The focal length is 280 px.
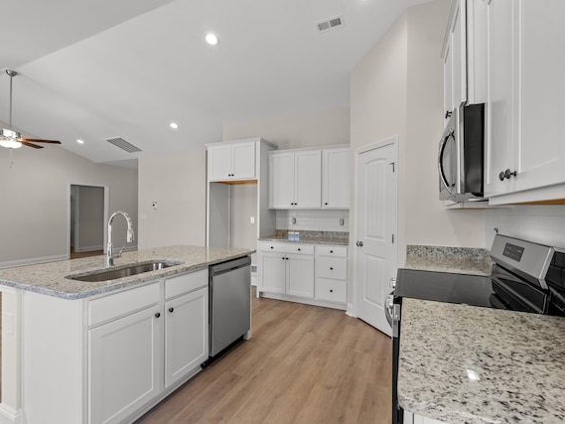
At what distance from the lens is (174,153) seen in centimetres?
669

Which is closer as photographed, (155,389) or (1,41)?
(155,389)

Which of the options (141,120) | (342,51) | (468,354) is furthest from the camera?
(141,120)

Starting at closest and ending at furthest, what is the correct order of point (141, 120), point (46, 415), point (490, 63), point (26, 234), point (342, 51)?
point (490, 63) < point (46, 415) < point (342, 51) < point (141, 120) < point (26, 234)

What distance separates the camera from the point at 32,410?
5.35 feet

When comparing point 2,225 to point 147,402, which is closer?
point 147,402

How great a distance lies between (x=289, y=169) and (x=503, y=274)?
3.18m

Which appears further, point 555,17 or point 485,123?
point 485,123

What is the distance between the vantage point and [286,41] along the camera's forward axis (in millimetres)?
3182

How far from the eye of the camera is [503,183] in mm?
902

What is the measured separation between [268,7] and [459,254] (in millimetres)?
2952

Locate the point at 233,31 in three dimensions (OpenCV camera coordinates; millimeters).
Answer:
(-550, -2033, 3135)

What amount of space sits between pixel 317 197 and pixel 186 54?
257cm

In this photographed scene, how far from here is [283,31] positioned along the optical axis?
3.05 meters

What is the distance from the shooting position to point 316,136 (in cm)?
454

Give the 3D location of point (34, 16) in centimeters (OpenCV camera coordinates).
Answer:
(-276, -218, 308)

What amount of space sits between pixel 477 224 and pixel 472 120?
5.30ft

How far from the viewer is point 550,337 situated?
2.87ft

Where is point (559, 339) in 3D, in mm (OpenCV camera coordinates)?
(844, 387, 859)

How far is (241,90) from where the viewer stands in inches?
165

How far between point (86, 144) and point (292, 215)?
578 centimetres

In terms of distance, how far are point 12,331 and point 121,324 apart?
683mm

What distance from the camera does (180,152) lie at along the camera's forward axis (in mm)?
6617
